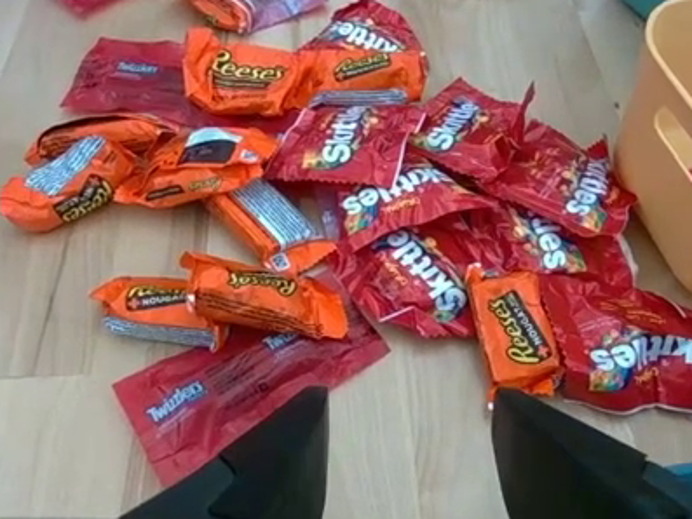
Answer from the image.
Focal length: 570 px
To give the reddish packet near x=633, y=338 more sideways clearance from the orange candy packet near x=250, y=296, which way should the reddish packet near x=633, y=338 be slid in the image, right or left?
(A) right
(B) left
(A) right
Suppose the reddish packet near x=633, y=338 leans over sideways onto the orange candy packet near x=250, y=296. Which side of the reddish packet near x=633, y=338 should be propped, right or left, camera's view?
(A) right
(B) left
(B) left
